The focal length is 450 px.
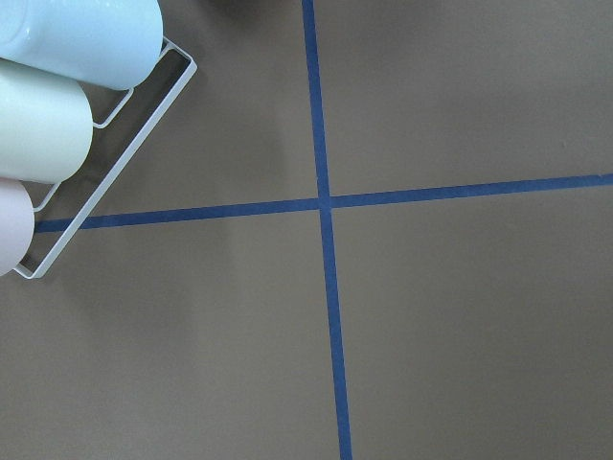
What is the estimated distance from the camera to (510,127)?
1.233ft

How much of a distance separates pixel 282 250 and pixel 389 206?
0.319 ft

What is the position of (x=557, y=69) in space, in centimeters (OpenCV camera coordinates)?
(21.3, -13.9, 37.7)

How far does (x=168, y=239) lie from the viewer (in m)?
0.374

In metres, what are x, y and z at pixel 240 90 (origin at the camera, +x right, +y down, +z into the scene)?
(-0.056, -0.120, 0.377)

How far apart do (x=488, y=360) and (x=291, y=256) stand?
18.5 centimetres

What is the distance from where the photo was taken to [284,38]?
1.242 feet

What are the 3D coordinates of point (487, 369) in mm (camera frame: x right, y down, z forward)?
(149, 113, 369)

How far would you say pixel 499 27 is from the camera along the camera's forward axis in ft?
1.242

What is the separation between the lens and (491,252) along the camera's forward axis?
37.2 centimetres

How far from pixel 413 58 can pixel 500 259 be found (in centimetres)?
18.4

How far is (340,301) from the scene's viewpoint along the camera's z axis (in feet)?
1.219

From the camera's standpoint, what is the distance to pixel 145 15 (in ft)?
0.883

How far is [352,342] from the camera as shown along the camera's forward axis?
0.370 metres

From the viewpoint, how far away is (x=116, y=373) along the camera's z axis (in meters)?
0.370

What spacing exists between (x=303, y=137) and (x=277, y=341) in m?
0.172

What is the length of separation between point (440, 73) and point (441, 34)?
0.109 ft

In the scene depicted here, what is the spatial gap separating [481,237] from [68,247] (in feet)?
1.135
